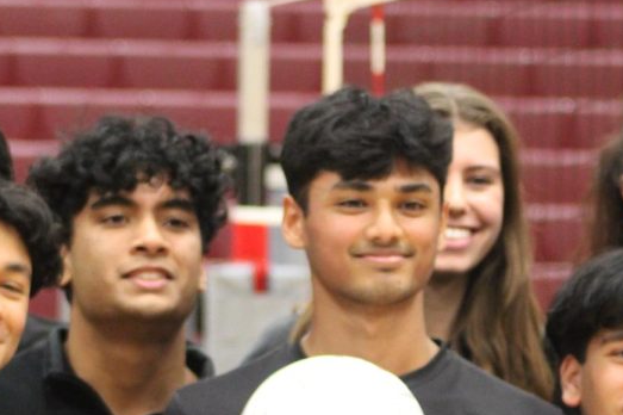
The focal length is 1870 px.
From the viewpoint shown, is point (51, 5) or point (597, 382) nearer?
point (597, 382)

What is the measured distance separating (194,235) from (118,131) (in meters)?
0.31

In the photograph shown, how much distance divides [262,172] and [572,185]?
4080mm

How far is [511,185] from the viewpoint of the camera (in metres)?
4.90

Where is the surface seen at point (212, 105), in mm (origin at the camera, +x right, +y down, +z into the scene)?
(-605, -622, 11482)

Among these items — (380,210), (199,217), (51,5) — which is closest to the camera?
(380,210)

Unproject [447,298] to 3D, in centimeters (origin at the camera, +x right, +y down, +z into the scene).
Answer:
(35, 23, 479)

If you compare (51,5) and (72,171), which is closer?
(72,171)

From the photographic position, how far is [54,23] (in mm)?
12422

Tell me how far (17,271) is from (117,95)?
8204 millimetres

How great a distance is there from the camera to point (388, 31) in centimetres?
1220

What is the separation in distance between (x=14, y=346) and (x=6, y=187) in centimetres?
34

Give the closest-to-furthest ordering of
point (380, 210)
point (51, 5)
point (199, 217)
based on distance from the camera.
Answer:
1. point (380, 210)
2. point (199, 217)
3. point (51, 5)

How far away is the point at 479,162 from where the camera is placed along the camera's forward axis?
479 cm

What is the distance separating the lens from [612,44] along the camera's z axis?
39.4 ft

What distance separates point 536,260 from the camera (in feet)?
33.4

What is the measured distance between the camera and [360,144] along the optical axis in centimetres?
369

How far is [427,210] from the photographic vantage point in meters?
3.72

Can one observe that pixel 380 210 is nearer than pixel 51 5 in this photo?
Yes

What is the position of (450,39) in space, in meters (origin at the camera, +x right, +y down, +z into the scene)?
(0.90, -1.08, 12.21)

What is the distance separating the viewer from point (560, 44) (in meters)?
12.3

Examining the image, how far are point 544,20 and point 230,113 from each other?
2463 millimetres

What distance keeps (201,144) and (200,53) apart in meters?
7.86
